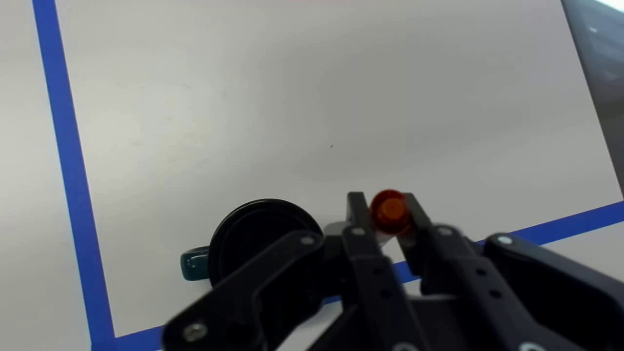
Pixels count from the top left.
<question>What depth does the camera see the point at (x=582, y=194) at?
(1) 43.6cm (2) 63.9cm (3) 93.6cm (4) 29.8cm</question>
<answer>1</answer>
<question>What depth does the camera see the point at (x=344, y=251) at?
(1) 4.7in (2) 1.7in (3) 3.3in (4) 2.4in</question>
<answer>1</answer>
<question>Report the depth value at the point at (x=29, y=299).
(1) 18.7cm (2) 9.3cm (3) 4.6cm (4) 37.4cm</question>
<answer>4</answer>
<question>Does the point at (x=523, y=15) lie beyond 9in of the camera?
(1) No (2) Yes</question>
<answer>2</answer>
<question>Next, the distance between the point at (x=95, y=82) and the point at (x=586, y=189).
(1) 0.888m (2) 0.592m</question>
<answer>2</answer>
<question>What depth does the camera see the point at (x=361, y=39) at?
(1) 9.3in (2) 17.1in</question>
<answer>2</answer>
